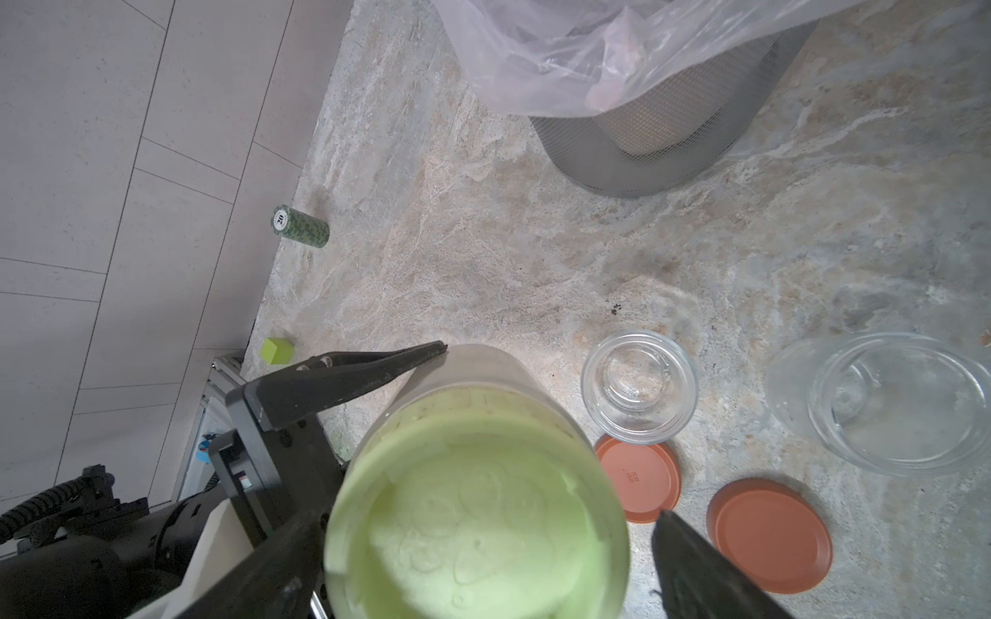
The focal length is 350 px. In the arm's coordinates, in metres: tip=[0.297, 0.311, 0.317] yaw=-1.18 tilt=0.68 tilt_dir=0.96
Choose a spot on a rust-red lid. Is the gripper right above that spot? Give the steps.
Rust-red lid: at (769, 532)
Going straight down, the gripper lands at: (593, 406)
Gap right in the image ≈ 0.142 m
Gap up in the image ≈ -0.090 m
Image right, in the arm's axes = (cos(yaw), sin(yaw)) = (cos(-1.18), sin(-1.18)) = (0.381, -0.925)
Image up, in the arm's axes = (-sin(yaw), cos(yaw)) = (0.925, 0.381)
Move = gap right × image right + gap up × image up = 0.142 × (0.381, -0.925) + (-0.090) × (0.925, 0.381) = (-0.029, -0.166) m
New position = tip + move = (0.297, 0.311) + (-0.029, -0.166) = (0.268, 0.145) m
Length of the move = √((-0.029)² + (-0.166)²) = 0.169 m
Lined up (within 0.02 m)? 0.169 ≥ 0.02, so no
